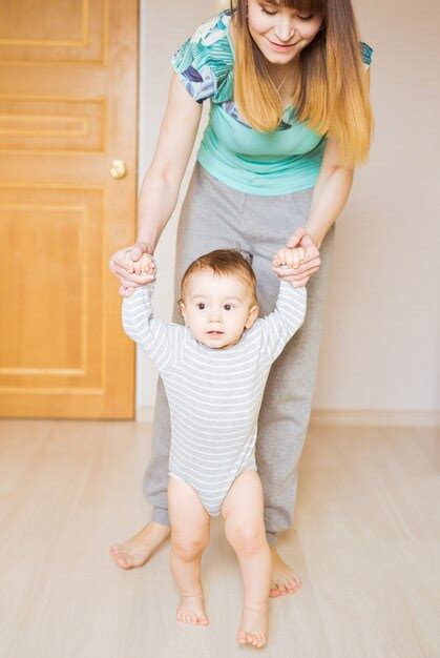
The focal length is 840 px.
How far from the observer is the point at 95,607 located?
174cm

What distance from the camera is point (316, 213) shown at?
5.69ft

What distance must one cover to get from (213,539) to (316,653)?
0.57m

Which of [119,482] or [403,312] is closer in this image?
[119,482]

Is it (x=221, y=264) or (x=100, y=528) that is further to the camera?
(x=100, y=528)

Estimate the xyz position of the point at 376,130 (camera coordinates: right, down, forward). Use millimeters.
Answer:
(562, -711, 3025)

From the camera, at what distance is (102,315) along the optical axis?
3.13m

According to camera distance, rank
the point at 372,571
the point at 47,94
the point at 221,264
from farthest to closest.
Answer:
the point at 47,94
the point at 372,571
the point at 221,264

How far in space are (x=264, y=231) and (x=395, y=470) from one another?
1171 millimetres

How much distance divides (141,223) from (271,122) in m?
0.34

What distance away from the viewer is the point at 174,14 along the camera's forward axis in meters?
2.92

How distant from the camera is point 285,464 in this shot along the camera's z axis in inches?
74.2

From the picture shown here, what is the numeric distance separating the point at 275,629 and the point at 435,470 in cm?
116

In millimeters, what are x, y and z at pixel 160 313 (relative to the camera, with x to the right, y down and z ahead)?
(-220, -56, 3100)

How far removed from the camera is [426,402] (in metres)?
3.21

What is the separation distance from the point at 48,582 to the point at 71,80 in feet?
6.06

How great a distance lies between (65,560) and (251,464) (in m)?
0.58

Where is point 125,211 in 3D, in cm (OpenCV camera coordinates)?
(-34, -43, 306)

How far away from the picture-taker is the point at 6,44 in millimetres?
2955

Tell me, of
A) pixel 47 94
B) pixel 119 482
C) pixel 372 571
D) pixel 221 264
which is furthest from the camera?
pixel 47 94

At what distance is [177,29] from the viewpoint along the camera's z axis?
2.93 meters

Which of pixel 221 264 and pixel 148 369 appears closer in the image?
pixel 221 264

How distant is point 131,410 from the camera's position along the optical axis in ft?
10.5
